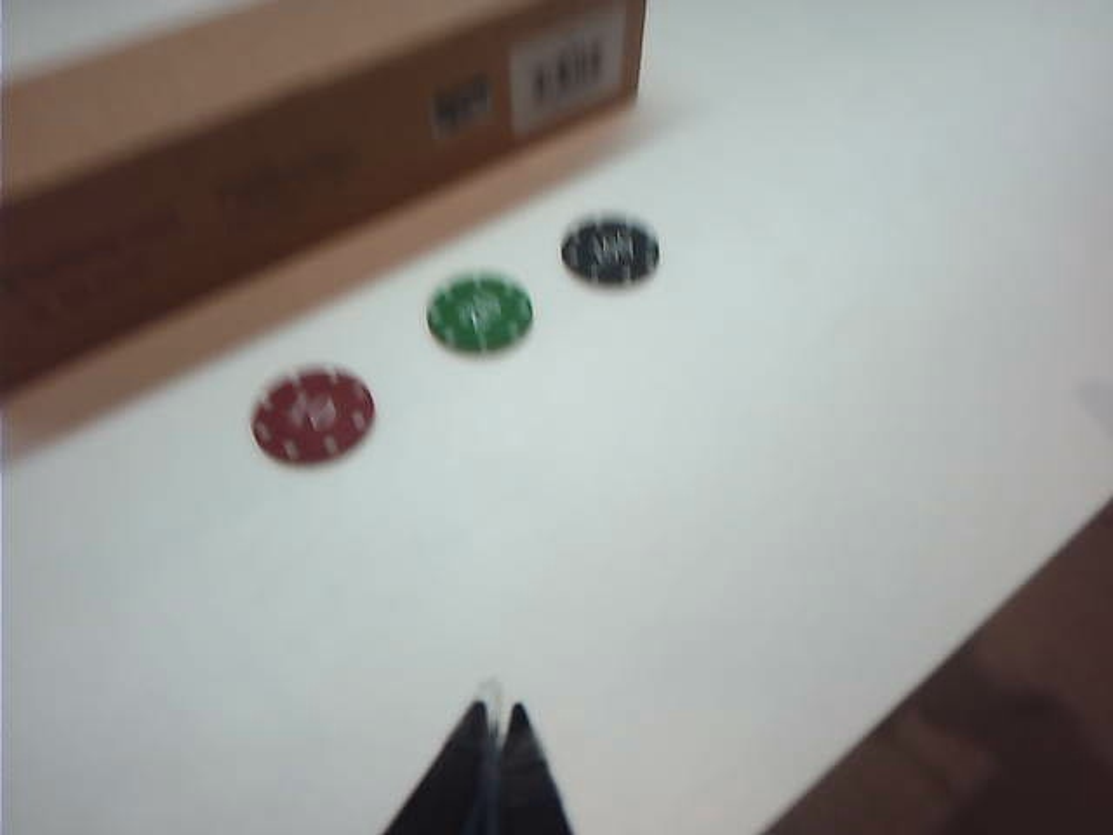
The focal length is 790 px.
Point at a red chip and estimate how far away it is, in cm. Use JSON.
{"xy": [313, 414], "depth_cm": 26.0}
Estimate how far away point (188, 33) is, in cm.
27.5
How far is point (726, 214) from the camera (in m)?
0.326
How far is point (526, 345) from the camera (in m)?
0.281
